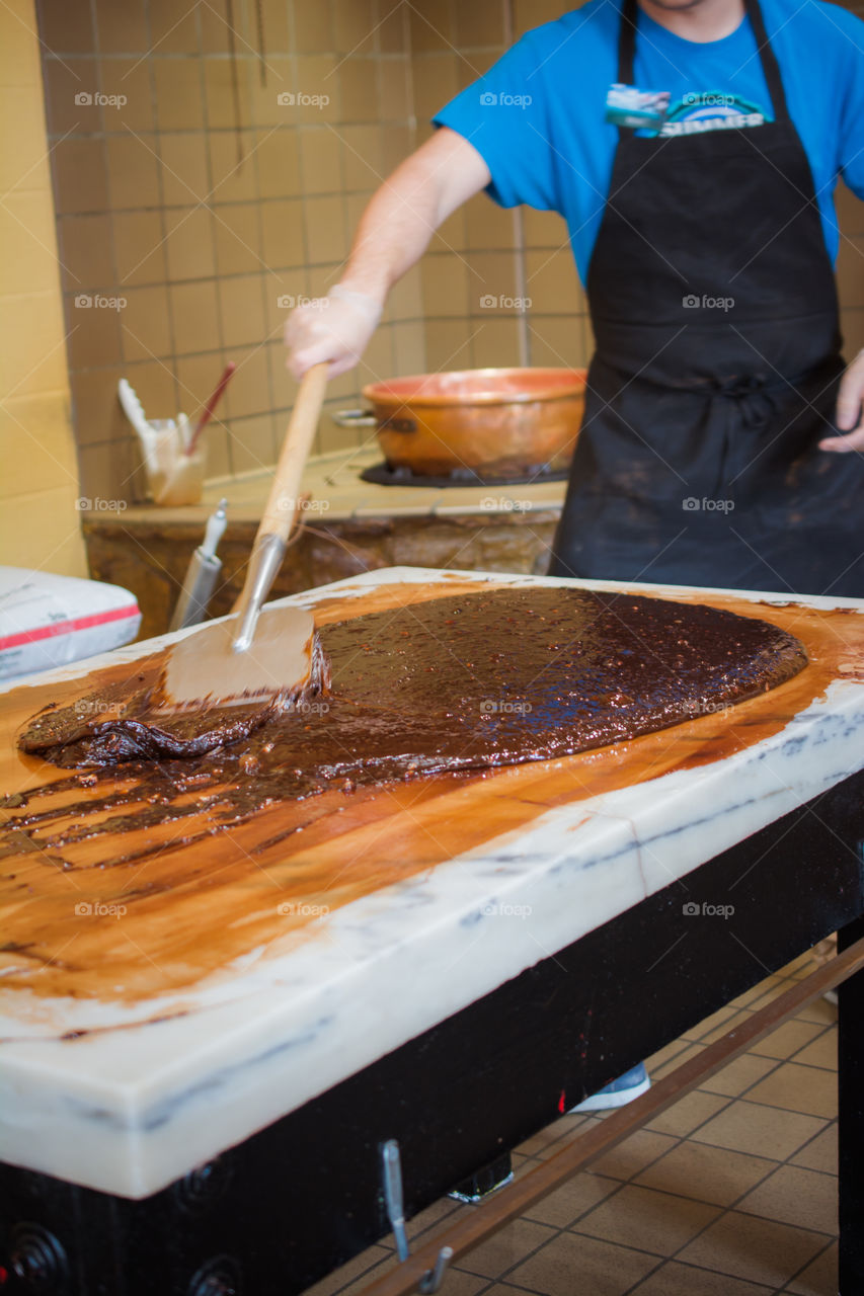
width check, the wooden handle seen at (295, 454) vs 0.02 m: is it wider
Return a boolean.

True

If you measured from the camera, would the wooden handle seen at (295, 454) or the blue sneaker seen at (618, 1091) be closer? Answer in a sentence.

The closer one is the wooden handle.

